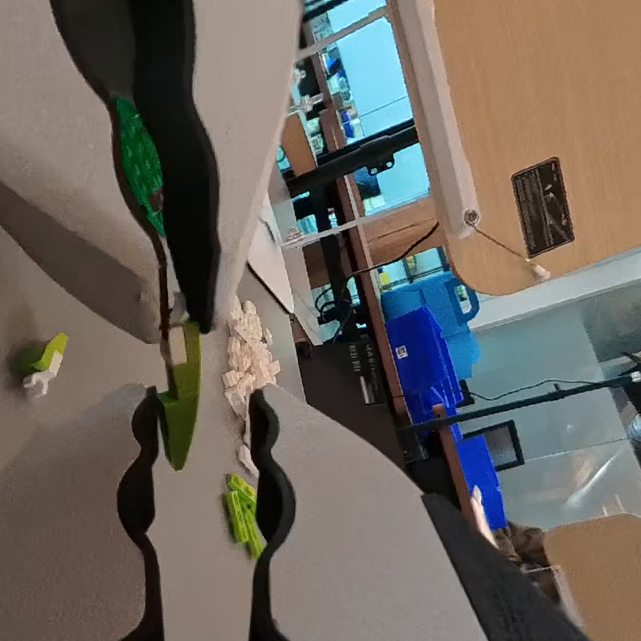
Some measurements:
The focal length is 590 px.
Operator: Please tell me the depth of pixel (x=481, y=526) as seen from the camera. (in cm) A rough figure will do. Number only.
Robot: 176
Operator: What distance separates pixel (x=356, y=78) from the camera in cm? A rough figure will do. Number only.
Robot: 522
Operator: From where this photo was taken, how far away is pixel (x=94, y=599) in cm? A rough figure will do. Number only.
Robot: 7
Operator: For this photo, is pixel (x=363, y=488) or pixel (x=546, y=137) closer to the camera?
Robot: pixel (x=363, y=488)
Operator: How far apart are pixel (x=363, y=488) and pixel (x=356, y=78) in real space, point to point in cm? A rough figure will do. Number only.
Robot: 545
